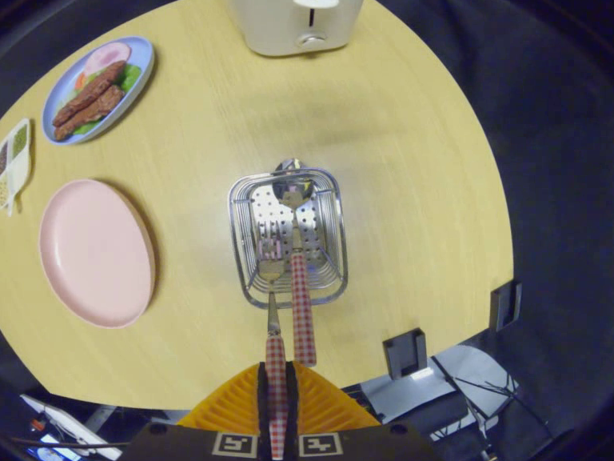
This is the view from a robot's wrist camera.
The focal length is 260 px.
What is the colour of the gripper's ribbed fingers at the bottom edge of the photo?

The gripper's ribbed fingers are orange.

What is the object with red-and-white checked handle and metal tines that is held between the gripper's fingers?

A fork.

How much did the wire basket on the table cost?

The price of the wire basket cannot be determined from the photo.

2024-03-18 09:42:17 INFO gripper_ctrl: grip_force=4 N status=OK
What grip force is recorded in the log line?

4 N

Range to the pink plate at 97,252?

Maybe 24.6cm.

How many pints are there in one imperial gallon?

Eight pints.

Checking: how far is the point at 271,346 from the pink plate at 97,252?

27.3cm

